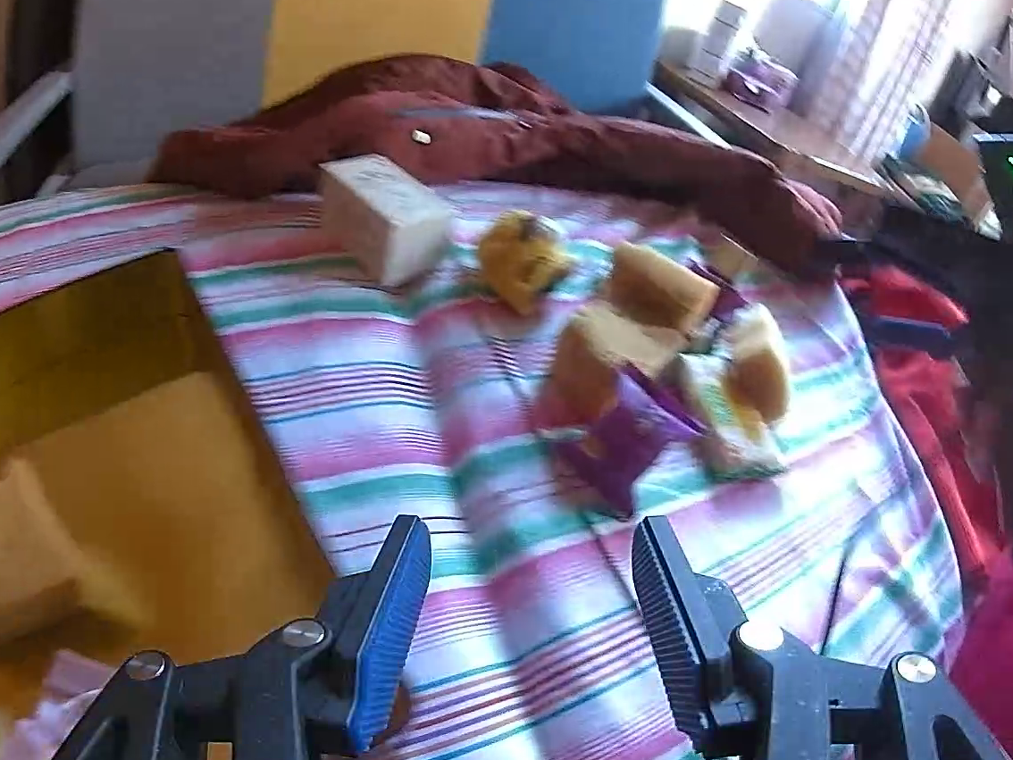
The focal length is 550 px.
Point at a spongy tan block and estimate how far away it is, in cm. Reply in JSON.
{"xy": [598, 340], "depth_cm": 30.9}
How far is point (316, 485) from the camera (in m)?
0.244
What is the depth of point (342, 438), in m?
0.266
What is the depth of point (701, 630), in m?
0.077
